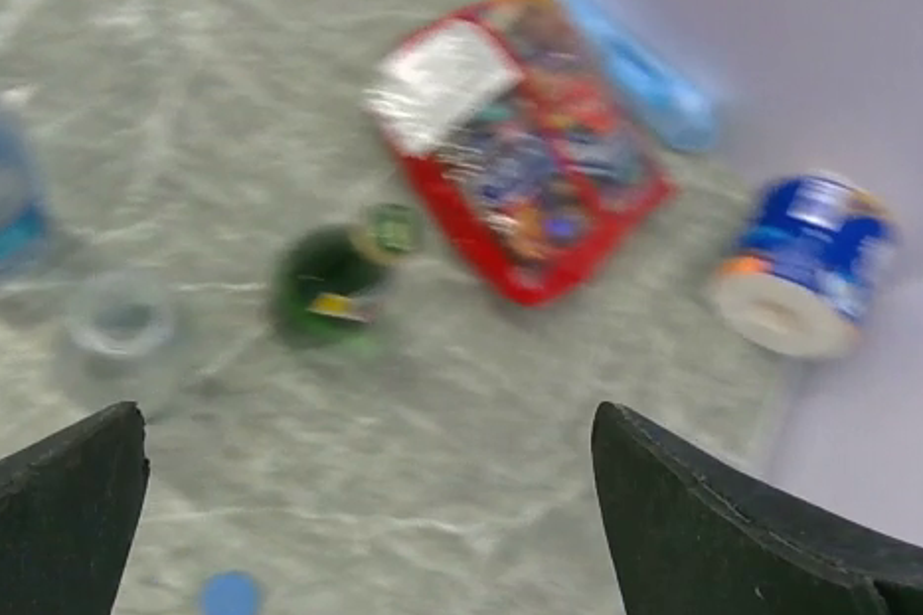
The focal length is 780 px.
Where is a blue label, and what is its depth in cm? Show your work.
Position in the image: (821, 232)
Endpoints: (761, 204), (883, 270)
Size in the image = sqrt((883 - 761)^2 + (270 - 204)^2) = 139 px
True size ≈ 10.1 cm
Distance = focal length * true size / size in the image = 780 * 10.1 / 139 = 56.7 cm
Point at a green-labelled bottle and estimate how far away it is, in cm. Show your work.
Position in the image: (333, 275)
Endpoints: (298, 243), (384, 295)
Size in the image = sqrt((384 - 298)^2 + (295 - 243)^2) = 100 px
True size ≈ 5.7 cm
Distance = focal length * true size / size in the image = 780 * 5.7 / 100 = 44.5 cm
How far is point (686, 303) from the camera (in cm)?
63.5
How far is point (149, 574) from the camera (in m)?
0.470
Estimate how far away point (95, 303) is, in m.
0.486
